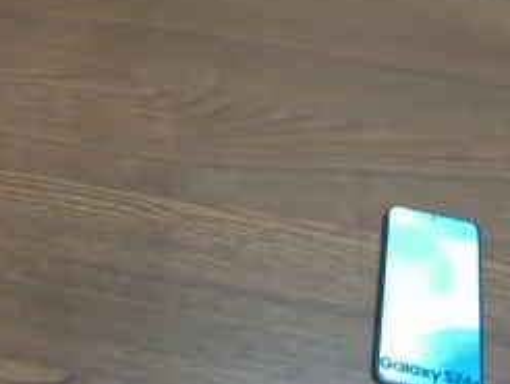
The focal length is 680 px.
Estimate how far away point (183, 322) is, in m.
0.482
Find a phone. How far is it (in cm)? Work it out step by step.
Location: (432, 331)
Edge pixels: (380, 305), (482, 305)
Size in the image = 482 - 380 = 102 px
Actual size ≈ 7.8 cm
Depth = focal length × actual size / size in the image = 680 × 7.8 / 102 = 52.0 cm
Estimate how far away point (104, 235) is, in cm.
51.7
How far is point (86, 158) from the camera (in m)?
0.558
